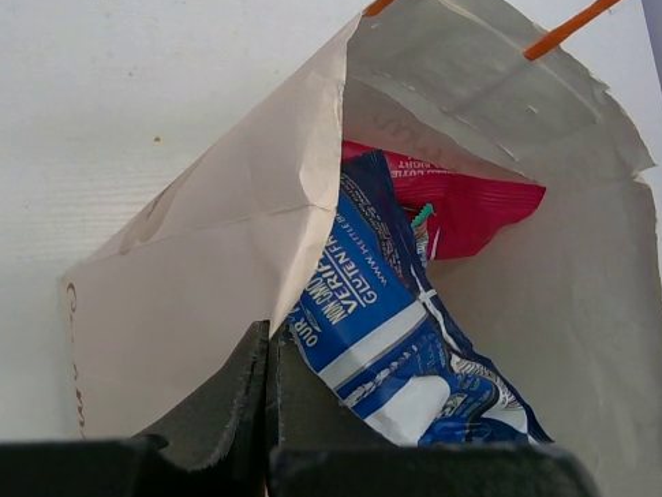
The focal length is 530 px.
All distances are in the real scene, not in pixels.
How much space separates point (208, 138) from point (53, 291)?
5.99 inches

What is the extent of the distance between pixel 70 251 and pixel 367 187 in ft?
0.720

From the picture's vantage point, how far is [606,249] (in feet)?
0.705

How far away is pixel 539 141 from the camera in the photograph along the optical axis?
0.217 meters

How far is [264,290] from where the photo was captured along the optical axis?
13.6 centimetres

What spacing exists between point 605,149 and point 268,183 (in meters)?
0.134

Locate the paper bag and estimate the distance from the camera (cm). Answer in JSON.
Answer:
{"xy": [199, 249], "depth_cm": 16.3}

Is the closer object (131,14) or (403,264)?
(403,264)

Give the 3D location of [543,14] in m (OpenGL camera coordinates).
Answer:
(0.252, 0.278, -0.634)

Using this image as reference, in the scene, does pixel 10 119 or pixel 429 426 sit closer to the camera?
pixel 429 426

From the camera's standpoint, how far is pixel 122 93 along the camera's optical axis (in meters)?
0.361

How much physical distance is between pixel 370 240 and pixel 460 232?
0.286 ft

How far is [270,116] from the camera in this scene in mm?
149

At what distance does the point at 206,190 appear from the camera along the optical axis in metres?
0.166

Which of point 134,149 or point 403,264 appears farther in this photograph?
point 134,149

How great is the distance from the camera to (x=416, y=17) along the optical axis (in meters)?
0.174

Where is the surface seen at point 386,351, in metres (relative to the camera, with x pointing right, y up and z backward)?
(0.017, -0.031, -0.163)

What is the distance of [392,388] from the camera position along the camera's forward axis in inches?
6.22
